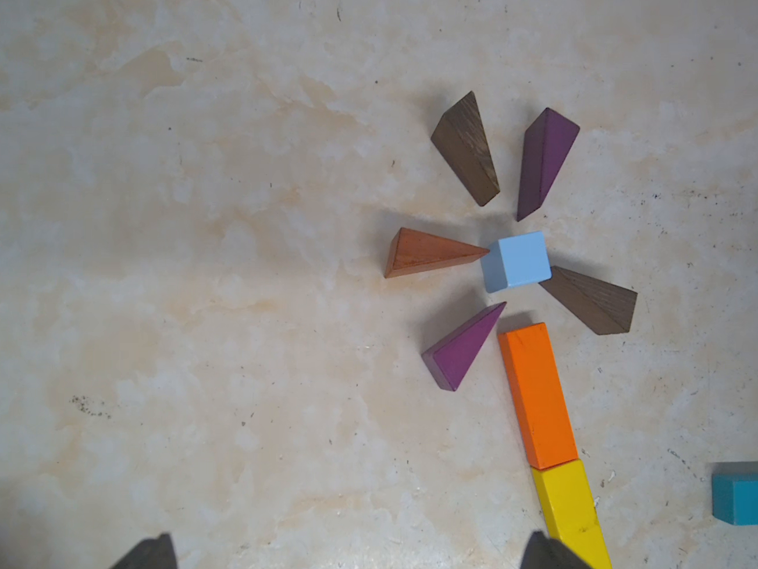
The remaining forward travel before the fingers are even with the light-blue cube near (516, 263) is 6.9 inches.
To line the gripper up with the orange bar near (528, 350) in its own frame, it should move 5.0 inches right and 1.6 inches down.
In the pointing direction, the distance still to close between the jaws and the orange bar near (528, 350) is 6.5 inches.
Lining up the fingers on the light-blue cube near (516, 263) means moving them 4.4 inches right and 0.5 inches up.
